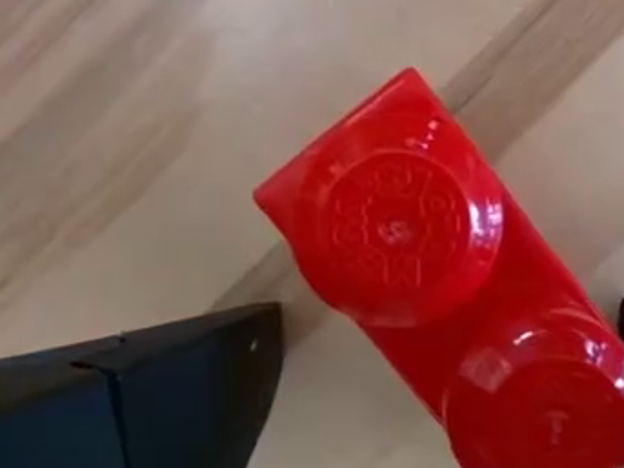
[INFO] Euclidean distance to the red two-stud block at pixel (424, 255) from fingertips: 4.3 centimetres
